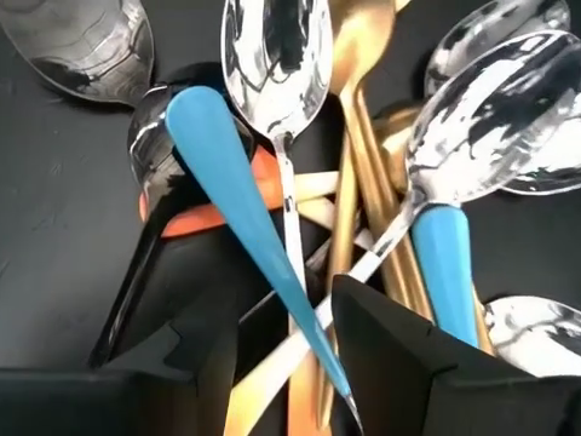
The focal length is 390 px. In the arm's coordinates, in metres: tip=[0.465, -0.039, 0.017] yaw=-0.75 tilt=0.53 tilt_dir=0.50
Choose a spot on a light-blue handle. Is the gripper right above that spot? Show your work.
Light-blue handle: at (439, 230)
Going straight down, the gripper lands at: (284, 290)
Error right in the image ≈ 0.042 m
Error up in the image ≈ 0.016 m
Image right, in the arm's axes = (cos(yaw), sin(yaw)) = (cos(-0.75), sin(-0.75)) = (0.732, -0.682)
Image up, in the arm's axes = (-sin(yaw), cos(yaw)) = (0.682, 0.732)
Move = error right * image right + error up * image up = 0.042 * (0.732, -0.682) + 0.016 * (0.682, 0.732) = (0.042, -0.017) m
Goal = tip + move = (0.465, -0.039) + (0.042, -0.017) = (0.507, -0.056) m
Distance to move = sqrt(0.042^2 + (-0.017)^2) = 0.045 m
Lined up (within 0.02 m)? 0.045 >= 0.02, so no
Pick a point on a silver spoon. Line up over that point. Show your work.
Silver spoon: at (84, 38)
Going straight down, the gripper lands at: (284, 290)
Error right in the image ≈ -0.058 m
Error up in the image ≈ 0.071 m
Image right, in the arm's axes = (cos(yaw), sin(yaw)) = (cos(-0.75), sin(-0.75)) = (0.732, -0.682)
Image up, in the arm's axes = (-sin(yaw), cos(yaw)) = (0.682, 0.732)
Move = error right * image right + error up * image up = -0.058 * (0.732, -0.682) + 0.071 * (0.682, 0.732) = (0.006, 0.092) m
Goal = tip + move = (0.465, -0.039) + (0.006, 0.092) = (0.471, 0.053) m
Distance to move = sqrt(0.006^2 + 0.092^2) = 0.092 m
Lined up before the move (within 0.02 m)? 0.092 >= 0.02, so no
